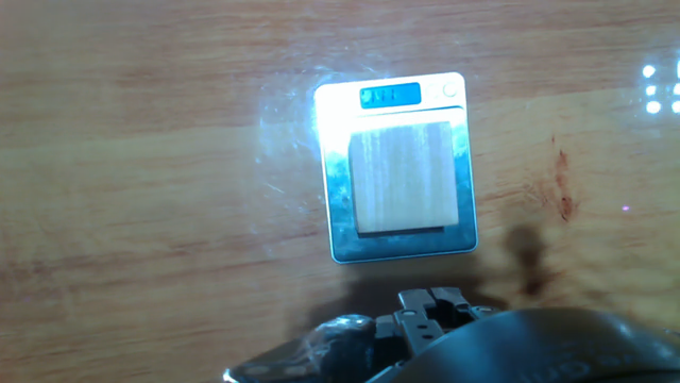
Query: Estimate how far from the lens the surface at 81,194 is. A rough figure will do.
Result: 14 inches
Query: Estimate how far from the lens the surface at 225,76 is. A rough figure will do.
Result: 14 inches
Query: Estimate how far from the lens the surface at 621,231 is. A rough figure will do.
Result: 14 inches
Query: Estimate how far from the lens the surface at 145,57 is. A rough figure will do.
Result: 14 inches
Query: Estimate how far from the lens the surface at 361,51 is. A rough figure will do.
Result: 14 inches
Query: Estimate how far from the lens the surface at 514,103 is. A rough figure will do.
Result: 14 inches
